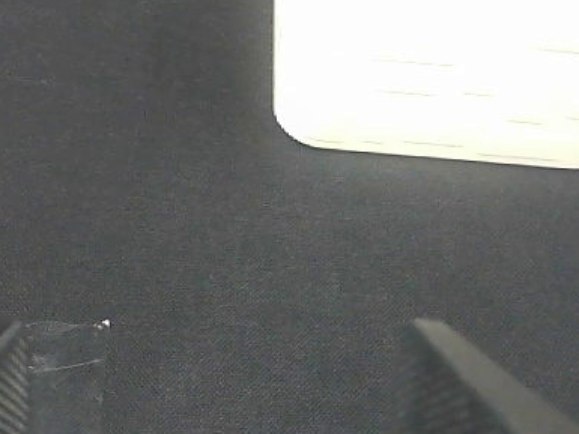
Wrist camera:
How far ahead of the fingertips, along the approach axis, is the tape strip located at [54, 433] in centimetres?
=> 20 centimeters
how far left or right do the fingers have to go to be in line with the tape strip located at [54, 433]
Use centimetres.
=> left by 7 centimeters
